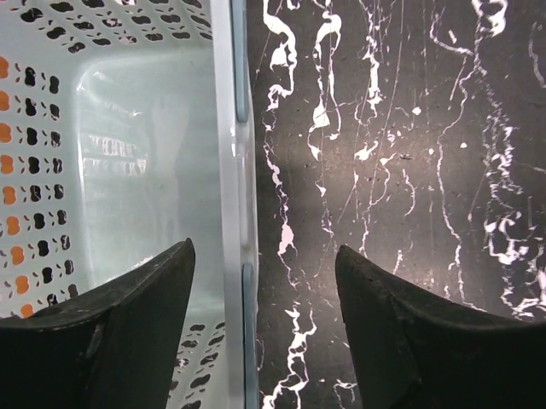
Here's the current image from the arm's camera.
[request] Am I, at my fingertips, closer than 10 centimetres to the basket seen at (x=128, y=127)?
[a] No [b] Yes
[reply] a
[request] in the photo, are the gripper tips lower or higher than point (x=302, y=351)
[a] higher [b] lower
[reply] a
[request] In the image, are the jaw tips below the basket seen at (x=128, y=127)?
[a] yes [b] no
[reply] a
